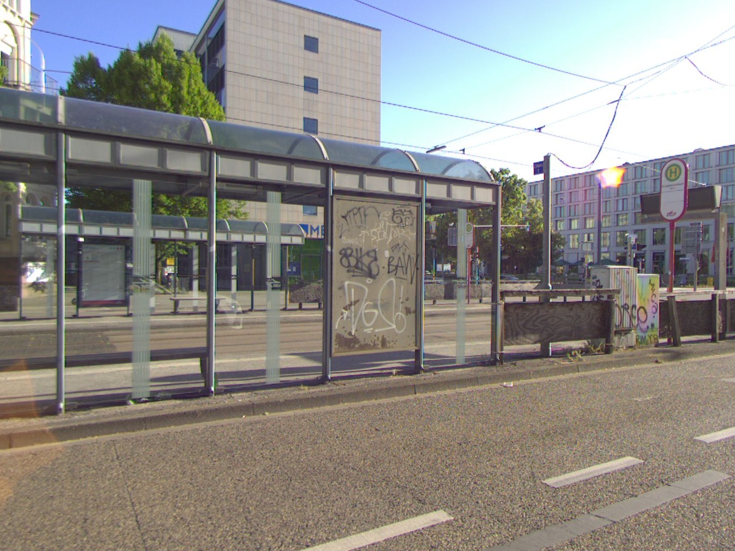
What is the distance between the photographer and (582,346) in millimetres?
8917

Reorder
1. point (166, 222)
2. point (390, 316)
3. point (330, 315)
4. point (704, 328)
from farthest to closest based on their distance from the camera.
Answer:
point (166, 222)
point (704, 328)
point (390, 316)
point (330, 315)

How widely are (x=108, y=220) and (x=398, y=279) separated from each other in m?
10.7

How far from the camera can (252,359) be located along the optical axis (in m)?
7.33

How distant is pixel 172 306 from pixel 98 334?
202 inches

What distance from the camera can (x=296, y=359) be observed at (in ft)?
24.2

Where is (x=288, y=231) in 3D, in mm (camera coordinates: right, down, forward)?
(-2651, -1413, 17270)

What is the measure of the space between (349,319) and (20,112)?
151 inches

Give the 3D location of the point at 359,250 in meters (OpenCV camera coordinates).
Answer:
(-0.10, -0.30, 6.37)

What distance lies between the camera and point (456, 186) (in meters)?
7.13

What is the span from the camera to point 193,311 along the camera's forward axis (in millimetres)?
15486

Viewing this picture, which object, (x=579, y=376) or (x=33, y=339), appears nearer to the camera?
(x=579, y=376)

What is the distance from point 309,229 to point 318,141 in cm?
3759

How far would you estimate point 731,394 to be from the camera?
20.1ft

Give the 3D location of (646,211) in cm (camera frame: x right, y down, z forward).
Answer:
(676, -150, 1254)

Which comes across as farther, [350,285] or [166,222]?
[166,222]

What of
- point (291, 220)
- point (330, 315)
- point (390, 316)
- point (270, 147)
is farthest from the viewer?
point (291, 220)

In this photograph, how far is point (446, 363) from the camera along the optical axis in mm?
7099

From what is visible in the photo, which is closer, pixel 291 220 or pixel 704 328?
pixel 704 328

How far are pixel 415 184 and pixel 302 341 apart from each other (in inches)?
197

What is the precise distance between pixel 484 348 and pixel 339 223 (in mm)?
3778

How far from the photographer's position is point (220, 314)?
1487 cm

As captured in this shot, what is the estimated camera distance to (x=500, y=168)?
73861 millimetres
